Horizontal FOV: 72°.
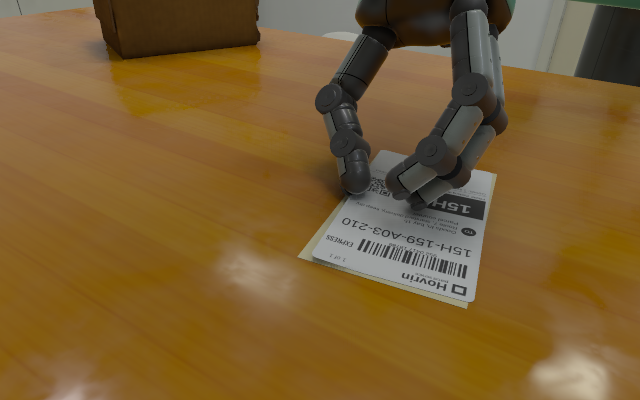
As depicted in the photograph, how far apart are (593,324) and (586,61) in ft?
2.817

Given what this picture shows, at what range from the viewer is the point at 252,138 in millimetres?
333

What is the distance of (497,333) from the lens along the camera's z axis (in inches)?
6.95

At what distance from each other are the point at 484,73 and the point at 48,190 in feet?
0.823

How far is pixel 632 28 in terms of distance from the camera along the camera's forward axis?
77.9 centimetres

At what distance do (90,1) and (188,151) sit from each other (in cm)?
206.0

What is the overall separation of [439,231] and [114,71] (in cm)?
40.4

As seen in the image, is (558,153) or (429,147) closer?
(429,147)

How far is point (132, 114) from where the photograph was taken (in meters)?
0.370

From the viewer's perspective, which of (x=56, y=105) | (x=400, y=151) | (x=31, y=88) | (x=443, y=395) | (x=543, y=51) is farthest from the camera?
(x=543, y=51)

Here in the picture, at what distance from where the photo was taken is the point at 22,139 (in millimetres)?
323

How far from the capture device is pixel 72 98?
0.400m

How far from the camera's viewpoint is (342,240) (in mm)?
223

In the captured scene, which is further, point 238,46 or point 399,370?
point 238,46

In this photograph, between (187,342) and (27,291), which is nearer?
(187,342)

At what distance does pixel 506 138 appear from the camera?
0.344 m

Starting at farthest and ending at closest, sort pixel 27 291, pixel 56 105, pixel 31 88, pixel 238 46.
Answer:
pixel 238 46 > pixel 31 88 > pixel 56 105 > pixel 27 291

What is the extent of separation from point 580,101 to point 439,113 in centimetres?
15.0

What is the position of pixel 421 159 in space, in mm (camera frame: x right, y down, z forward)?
(50, -20, 216)

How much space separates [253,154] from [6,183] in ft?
0.495

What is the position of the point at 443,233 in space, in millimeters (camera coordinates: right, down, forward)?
(65, 18, 233)

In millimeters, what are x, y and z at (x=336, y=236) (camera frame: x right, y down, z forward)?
(8, 19, 226)

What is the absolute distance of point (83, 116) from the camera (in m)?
0.364
